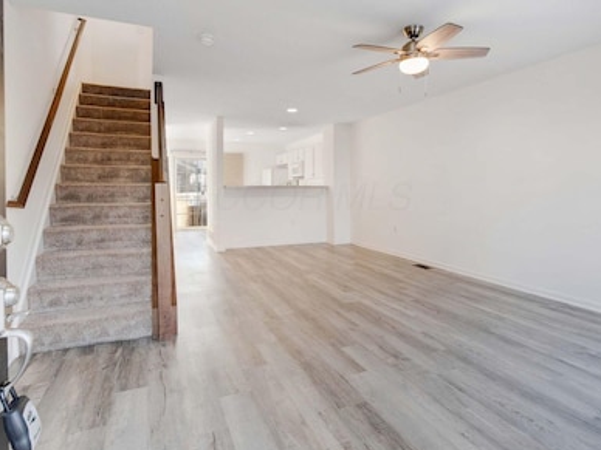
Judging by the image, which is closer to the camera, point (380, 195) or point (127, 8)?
point (127, 8)

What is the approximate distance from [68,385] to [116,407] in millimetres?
411

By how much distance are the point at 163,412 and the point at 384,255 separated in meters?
4.36

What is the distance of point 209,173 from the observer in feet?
21.0

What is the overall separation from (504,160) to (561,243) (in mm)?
1050

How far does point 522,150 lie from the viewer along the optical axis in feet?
11.7

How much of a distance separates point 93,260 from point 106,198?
754mm

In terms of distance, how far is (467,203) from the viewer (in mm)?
4288

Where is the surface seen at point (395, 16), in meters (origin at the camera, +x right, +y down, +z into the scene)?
(0.70, -1.53, 2.37)

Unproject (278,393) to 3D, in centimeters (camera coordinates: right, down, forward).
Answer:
(-12, 91, 201)

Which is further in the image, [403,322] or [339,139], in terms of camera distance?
[339,139]

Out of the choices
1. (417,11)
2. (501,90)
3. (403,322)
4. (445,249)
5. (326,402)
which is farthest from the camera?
(445,249)

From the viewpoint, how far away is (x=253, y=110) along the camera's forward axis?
17.5ft

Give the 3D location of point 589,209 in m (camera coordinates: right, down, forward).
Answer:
(2.63, -0.16, 3.06)

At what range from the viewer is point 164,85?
4.15 meters

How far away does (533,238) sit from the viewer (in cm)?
354

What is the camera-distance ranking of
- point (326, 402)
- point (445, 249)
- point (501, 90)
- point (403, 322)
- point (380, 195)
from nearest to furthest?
point (326, 402) < point (403, 322) < point (501, 90) < point (445, 249) < point (380, 195)

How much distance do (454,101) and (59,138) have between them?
4.49 metres

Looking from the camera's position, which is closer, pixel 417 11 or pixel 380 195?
pixel 417 11

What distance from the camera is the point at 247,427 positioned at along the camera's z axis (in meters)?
1.76

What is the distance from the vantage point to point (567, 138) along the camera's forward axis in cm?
314

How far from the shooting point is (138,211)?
3.30 meters

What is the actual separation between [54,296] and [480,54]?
362 cm
